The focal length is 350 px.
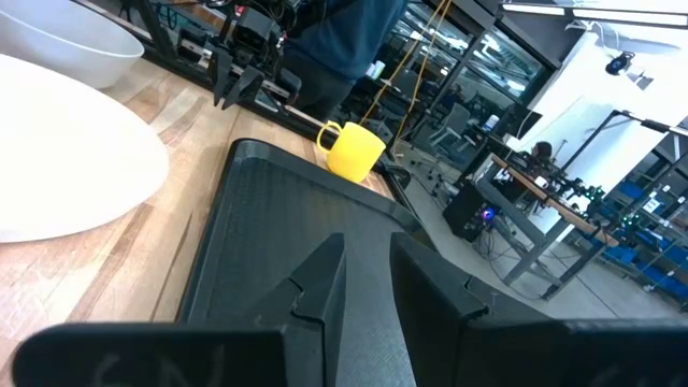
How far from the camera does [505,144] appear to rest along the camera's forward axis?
3.460m

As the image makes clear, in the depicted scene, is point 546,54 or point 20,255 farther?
point 546,54

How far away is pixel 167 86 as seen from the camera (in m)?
0.586

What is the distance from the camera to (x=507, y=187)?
138.03 inches

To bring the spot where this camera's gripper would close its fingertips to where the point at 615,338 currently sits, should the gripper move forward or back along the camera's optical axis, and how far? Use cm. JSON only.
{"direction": "back", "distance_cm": 7.4}

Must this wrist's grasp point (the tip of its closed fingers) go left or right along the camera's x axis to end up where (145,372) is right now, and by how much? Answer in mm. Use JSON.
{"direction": "left", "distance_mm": 30}

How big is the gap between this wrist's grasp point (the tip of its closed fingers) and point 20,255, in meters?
0.252

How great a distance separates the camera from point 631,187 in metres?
3.715

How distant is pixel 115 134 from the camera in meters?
0.386

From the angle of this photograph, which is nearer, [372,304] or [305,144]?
[372,304]

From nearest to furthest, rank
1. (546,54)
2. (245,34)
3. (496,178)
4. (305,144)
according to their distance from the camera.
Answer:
1. (245,34)
2. (305,144)
3. (496,178)
4. (546,54)

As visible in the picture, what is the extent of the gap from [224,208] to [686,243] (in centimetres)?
570.7

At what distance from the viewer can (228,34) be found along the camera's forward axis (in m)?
0.524

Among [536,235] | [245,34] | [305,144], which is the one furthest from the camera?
[536,235]

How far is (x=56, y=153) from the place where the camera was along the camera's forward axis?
12.62 inches

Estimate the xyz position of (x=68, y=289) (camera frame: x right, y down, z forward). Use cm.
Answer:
(-17.8, 6.4, 22.6)

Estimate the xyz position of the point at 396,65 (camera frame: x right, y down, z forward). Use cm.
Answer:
(63.5, -145.9, 404.2)

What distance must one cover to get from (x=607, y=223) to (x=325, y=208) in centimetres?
333.7

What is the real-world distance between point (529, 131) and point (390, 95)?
5.022 ft

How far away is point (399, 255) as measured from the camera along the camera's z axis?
0.096 m

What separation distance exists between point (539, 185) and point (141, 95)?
3185mm

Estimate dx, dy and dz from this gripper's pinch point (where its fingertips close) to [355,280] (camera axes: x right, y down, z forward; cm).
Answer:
(0.6, 8.3, 29.4)

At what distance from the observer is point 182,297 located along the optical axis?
246 millimetres

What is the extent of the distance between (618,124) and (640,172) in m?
0.707

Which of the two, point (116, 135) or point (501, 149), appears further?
point (501, 149)

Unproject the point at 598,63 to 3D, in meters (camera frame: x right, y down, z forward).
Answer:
(3.130, -1.552, 4.221)

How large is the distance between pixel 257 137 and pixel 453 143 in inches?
168.99
